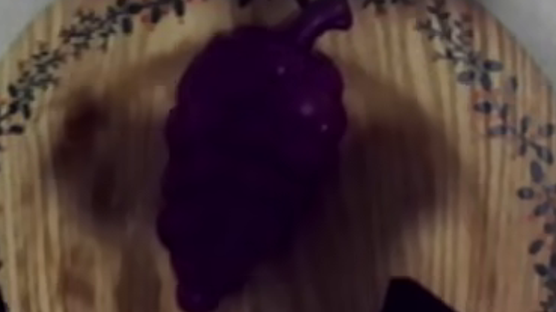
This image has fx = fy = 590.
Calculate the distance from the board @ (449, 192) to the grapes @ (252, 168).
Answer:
0.084 m
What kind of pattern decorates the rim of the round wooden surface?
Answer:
It is decorated with a vine of small dark leaves.
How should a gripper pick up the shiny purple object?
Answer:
Grip gently across its narrower part
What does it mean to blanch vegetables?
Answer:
Boil briefly, then cool in ice water
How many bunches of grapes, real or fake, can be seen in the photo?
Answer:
There is one bunch.
